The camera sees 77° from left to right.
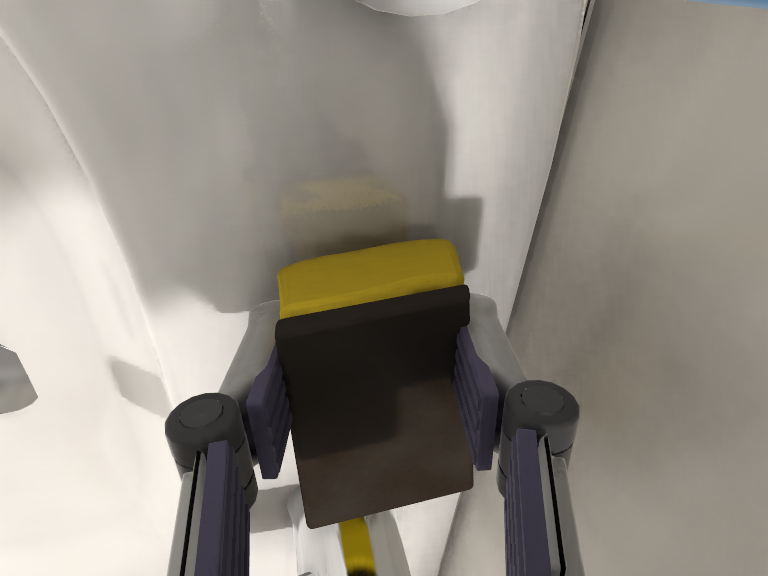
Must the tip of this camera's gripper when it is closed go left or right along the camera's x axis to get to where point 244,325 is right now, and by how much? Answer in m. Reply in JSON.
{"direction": "left", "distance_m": 0.044}

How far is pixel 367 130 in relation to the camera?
13.4 centimetres

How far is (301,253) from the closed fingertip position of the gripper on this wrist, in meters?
0.042

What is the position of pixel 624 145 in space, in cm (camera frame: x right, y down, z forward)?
(6.4, -3.8, 13.0)

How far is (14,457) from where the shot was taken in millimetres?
321

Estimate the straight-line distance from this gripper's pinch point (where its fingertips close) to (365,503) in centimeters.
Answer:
6.0

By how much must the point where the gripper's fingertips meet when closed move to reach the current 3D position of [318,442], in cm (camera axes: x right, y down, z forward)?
(-1.6, 2.4, 0.3)

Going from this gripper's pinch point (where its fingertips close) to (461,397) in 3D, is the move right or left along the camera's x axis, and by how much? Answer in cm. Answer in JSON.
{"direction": "right", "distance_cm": 2.3}

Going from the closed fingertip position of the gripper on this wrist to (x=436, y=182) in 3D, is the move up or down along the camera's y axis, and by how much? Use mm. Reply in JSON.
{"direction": "up", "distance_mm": 52}

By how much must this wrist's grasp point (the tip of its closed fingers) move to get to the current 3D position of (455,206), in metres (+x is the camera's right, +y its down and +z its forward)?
(0.025, -0.046, 0.020)

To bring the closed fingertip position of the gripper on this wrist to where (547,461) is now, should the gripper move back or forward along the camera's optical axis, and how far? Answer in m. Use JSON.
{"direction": "back", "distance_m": 0.048}

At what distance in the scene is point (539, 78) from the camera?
0.447 feet

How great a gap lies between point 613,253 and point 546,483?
7.8cm

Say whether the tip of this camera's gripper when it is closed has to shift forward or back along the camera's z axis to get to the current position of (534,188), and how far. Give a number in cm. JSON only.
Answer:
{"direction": "forward", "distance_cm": 2.2}

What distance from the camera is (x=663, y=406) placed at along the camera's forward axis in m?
0.123

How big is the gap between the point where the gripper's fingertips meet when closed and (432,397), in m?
0.021

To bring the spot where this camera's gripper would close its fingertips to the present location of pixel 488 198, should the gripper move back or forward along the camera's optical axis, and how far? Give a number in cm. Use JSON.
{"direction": "forward", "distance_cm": 2.1}

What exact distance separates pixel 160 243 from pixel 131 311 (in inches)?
4.91

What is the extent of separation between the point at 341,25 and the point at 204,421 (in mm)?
96

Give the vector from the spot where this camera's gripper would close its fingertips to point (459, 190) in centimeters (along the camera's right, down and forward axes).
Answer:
(2.6, -5.0, 1.7)
